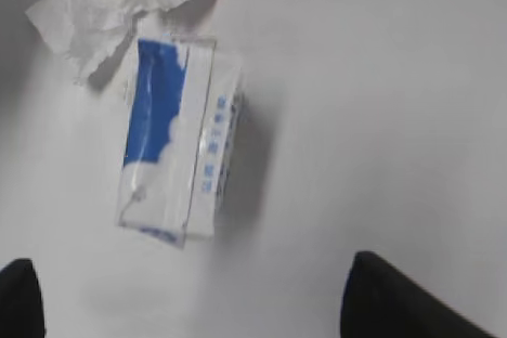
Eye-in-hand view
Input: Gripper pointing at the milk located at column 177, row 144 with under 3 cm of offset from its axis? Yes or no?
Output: Yes.
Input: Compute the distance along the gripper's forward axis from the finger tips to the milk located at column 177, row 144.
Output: Approximately 0.068 m.
